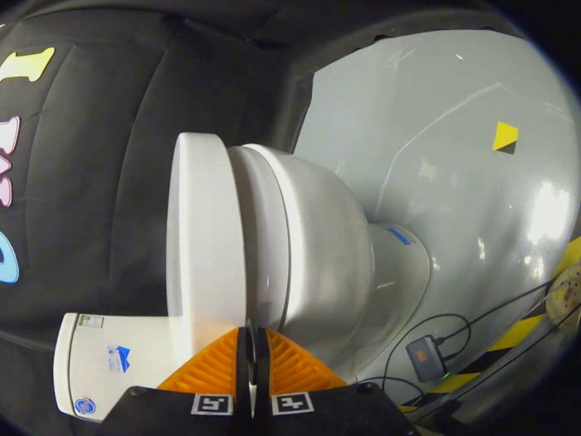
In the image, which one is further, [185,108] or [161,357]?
[185,108]

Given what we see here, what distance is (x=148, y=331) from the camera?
15.16 inches

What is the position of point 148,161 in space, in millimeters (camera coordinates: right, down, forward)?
(-437, -210, 660)

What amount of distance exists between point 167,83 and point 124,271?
77.0 cm

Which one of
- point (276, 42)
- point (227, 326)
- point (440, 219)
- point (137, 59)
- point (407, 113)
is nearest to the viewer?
point (227, 326)

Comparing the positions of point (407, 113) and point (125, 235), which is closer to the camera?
point (407, 113)

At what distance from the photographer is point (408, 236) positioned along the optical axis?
0.307m

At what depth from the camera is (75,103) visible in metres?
0.457

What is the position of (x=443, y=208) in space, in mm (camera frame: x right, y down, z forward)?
(217, -16, 301)

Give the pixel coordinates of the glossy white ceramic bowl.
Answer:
[327, 244]

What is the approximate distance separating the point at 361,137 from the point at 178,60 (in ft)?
2.125

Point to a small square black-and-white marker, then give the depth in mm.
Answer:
(212, 404), 54 mm

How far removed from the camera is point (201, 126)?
0.714m

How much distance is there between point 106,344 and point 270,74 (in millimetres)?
1051

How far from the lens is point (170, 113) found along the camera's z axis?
2.116ft

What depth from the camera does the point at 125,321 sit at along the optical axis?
393 mm

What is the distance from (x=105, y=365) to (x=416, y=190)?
25.02 inches

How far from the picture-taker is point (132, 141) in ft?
2.008

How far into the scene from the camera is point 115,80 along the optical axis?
50.4 cm
